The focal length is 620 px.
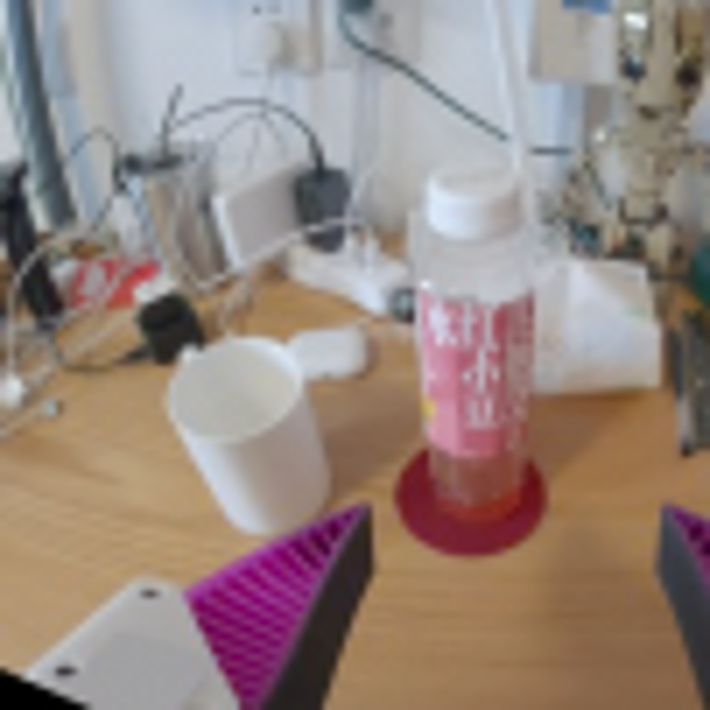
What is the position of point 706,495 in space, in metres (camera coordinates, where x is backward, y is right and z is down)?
(-0.313, 0.199, 0.090)

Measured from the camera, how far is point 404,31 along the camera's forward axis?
468 mm

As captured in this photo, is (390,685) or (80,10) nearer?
(390,685)

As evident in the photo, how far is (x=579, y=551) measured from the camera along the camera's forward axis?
12.07 inches

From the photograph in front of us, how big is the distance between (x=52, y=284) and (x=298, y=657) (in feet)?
1.68

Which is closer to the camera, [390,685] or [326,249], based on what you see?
[390,685]

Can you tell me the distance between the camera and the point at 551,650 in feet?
0.88

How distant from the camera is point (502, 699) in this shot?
0.836 feet

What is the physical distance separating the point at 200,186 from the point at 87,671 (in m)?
0.44

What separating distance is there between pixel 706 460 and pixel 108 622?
13.74 inches

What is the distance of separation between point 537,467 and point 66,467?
1.059 ft

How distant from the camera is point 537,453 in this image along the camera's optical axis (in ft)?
1.19

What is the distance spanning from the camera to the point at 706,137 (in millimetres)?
465

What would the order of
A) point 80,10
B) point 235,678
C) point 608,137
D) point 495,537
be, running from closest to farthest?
point 235,678
point 495,537
point 608,137
point 80,10

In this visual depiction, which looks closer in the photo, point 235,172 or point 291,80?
point 291,80

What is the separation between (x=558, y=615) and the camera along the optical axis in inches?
11.09

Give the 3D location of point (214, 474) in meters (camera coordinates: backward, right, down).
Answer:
(-0.311, -0.075, 0.062)

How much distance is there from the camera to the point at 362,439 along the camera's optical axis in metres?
0.39

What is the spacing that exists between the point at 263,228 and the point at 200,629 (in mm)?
424

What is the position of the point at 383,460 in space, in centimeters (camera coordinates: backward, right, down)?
(-37.7, 1.5, 6.5)

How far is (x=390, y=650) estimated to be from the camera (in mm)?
284

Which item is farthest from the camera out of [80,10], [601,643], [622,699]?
[80,10]
